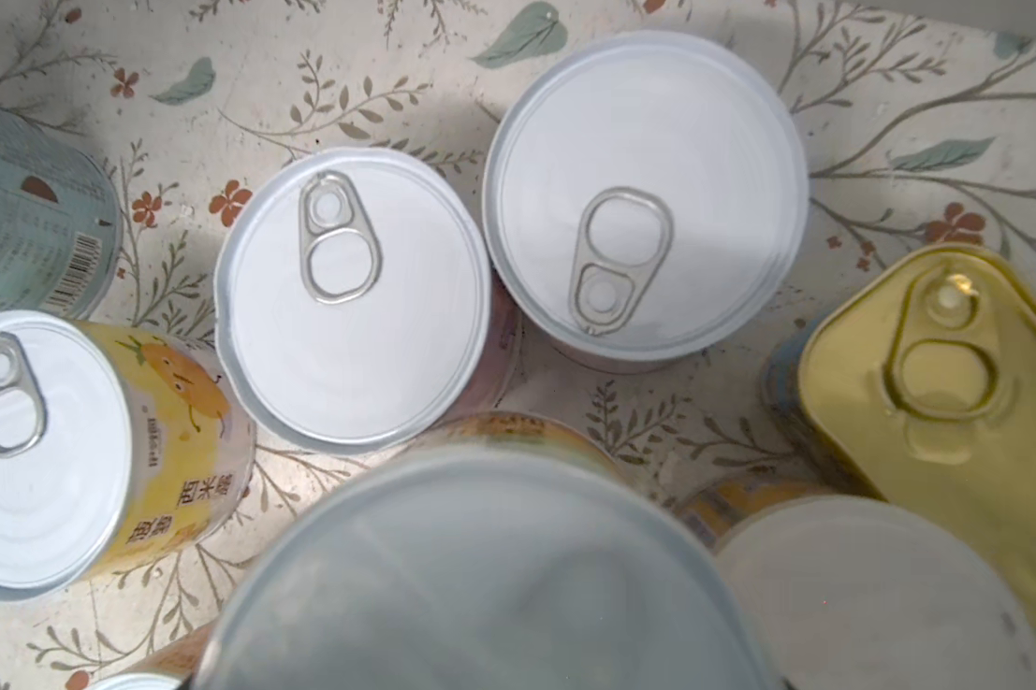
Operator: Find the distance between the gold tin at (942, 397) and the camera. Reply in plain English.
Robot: That's 14.6 cm.
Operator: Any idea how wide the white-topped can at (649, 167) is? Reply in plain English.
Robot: I'd estimate 7.5 cm.
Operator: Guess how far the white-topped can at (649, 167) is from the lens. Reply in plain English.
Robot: Roughly 15.1 cm from the viewpoint.
